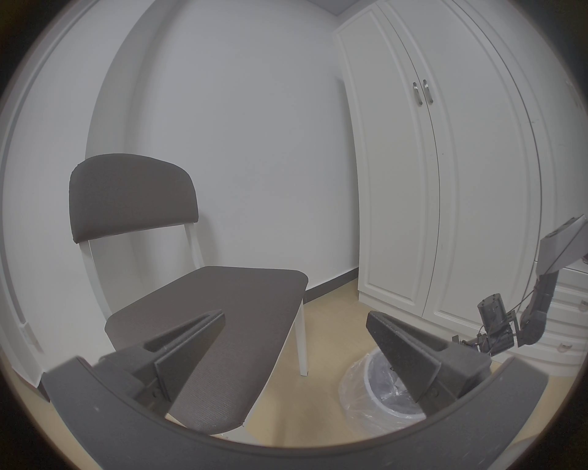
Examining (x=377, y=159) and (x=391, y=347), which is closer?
(x=391, y=347)

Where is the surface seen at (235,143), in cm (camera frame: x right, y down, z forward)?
(-26.3, -41.0, 61.8)

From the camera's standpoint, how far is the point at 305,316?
0.823 metres

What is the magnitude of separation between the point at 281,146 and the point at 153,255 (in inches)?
29.99

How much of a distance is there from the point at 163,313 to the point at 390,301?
2.967 feet

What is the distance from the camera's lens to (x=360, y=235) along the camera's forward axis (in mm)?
810

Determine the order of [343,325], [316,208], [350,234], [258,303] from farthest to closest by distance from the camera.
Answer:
[350,234], [316,208], [343,325], [258,303]

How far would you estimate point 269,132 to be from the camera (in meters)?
0.685

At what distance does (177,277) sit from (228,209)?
1.199ft

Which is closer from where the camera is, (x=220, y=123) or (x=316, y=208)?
(x=220, y=123)

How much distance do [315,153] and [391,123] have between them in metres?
0.433

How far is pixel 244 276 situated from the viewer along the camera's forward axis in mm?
398

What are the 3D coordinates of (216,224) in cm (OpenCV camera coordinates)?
(-33.2, -4.4, 63.7)

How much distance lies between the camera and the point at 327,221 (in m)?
0.949

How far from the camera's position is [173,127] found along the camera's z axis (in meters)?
0.470

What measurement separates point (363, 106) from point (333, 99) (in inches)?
14.44

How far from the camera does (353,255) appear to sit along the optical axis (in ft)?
3.716

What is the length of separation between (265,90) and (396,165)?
744mm

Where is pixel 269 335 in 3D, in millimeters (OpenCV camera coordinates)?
(-35, 144, 200)

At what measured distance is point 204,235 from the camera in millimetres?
614

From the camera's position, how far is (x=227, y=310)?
25.6cm

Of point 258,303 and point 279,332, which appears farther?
point 258,303

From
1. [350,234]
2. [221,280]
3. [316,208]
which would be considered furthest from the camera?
[350,234]
